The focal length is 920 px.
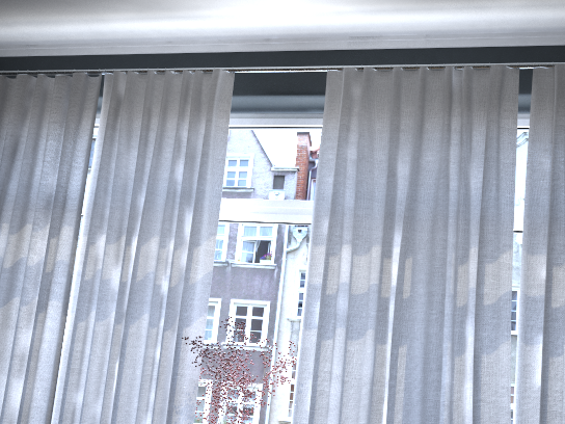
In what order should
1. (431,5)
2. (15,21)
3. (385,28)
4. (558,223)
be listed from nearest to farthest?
(558,223) < (431,5) < (385,28) < (15,21)

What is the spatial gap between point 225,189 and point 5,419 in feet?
4.79

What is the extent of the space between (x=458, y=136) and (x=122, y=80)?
5.33 ft

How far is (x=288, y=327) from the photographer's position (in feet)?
14.1

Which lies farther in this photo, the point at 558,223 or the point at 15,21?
the point at 15,21

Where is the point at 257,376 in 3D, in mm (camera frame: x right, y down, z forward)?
(-112, 729, 4102)

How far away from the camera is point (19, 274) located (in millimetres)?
4366

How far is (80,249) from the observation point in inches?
167

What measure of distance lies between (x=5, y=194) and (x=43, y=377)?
36.0 inches

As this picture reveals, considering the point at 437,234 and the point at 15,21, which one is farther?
the point at 15,21

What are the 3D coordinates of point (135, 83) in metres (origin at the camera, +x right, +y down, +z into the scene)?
(-0.70, -0.61, 4.37)

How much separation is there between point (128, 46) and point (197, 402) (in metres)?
1.81

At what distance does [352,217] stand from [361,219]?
2.8 inches

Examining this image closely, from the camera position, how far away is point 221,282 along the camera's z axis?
443cm

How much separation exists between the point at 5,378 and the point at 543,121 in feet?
8.70

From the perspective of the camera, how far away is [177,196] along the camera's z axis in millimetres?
4171

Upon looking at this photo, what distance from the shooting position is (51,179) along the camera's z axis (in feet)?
14.5

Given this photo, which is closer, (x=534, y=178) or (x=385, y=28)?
(x=534, y=178)

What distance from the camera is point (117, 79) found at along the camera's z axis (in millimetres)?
4367

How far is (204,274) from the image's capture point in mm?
4050

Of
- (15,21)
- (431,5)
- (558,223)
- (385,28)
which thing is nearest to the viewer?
(558,223)

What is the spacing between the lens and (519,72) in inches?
158

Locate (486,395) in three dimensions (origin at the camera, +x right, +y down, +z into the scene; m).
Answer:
(0.78, 0.70, 3.52)
